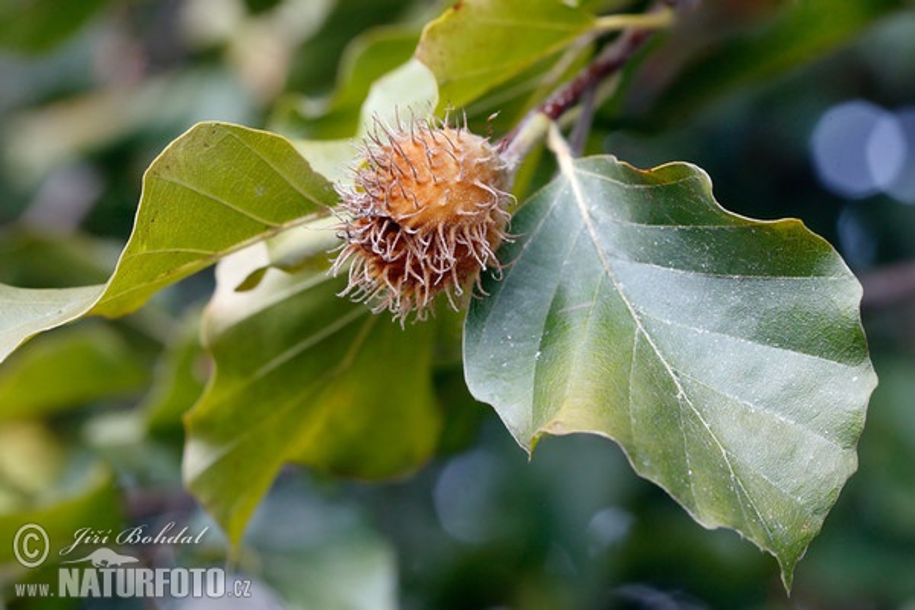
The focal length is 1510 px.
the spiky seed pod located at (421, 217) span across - 2 centimeters
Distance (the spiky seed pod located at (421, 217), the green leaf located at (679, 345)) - 4 centimeters
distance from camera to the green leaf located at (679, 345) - 19 centimeters
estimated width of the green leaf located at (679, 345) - 5 centimeters
